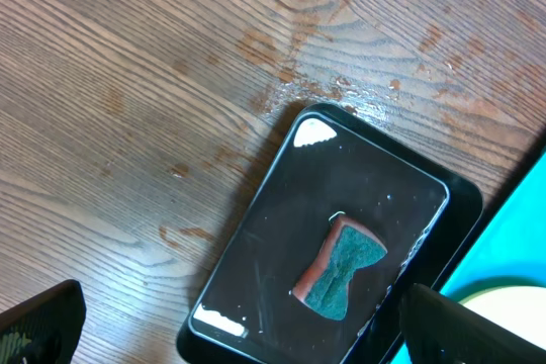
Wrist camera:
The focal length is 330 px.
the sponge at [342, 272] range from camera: 332mm
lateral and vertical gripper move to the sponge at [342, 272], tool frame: right 100mm and down 155mm
